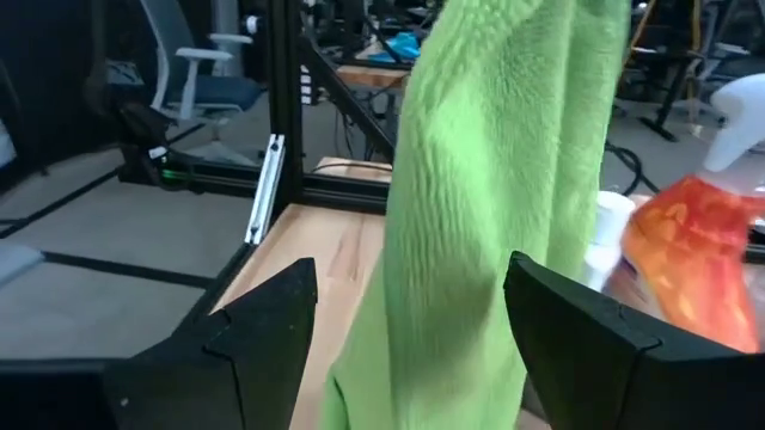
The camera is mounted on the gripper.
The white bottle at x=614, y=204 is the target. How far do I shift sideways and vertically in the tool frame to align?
right: 13.8 cm, down: 2.5 cm
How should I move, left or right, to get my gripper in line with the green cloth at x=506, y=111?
right
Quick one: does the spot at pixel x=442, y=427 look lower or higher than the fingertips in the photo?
lower
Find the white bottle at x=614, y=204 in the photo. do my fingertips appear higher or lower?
lower
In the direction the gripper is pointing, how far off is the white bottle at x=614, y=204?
roughly 13.6 cm
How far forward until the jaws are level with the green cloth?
roughly 1.9 cm
